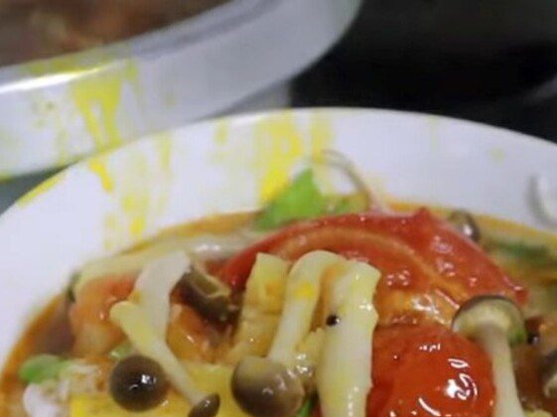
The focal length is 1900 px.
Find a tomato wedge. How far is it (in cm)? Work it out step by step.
Pixel: (397, 254)
Edges: (236, 254), (525, 293)
Apparent size = √((525 - 236)² + (293 - 254)²) = 292 px
Physical size ≈ 6.1 cm
Distance from the camera = focal length · physical size / apparent size = 1900 · 6.1 / 292 = 39.7 cm
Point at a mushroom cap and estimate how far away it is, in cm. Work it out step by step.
Pixel: (489, 317)
Edges: (455, 314), (523, 319)
Apparent size = √((523 - 455)² + (319 - 314)²) = 68 px
Physical size ≈ 1.4 cm
Distance from the camera = focal length · physical size / apparent size = 1900 · 1.4 / 68 = 39.1 cm
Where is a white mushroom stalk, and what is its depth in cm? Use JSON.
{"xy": [506, 403], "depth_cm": 36.7}
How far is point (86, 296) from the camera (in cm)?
39.6
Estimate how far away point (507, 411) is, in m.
0.365
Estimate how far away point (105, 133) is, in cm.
41.3
